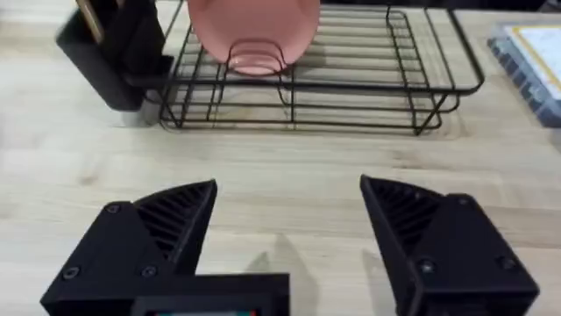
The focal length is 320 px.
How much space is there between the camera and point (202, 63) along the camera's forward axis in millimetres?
502

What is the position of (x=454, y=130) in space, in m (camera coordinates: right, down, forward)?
(0.229, -0.031, 0.430)

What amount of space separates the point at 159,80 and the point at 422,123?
1.103ft

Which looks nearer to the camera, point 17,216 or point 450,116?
point 17,216

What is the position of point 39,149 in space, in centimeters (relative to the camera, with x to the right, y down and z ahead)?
(-31.2, -0.5, 40.7)

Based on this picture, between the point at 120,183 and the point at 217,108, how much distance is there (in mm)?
158

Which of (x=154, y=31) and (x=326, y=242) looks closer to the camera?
(x=326, y=242)

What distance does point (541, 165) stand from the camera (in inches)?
15.74

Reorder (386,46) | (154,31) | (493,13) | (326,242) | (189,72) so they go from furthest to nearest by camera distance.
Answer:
1. (493,13)
2. (386,46)
3. (189,72)
4. (154,31)
5. (326,242)

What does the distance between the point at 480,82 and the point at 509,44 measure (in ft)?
0.716

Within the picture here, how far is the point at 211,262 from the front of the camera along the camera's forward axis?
0.330m

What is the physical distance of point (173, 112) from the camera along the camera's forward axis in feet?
1.452

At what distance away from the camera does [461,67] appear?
506 millimetres

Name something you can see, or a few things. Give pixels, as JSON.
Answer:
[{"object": "black wire rack", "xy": [351, 88]}]

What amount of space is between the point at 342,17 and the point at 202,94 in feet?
0.979

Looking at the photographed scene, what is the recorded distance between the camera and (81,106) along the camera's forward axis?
0.450 m

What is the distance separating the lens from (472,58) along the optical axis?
0.367m

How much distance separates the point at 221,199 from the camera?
370mm
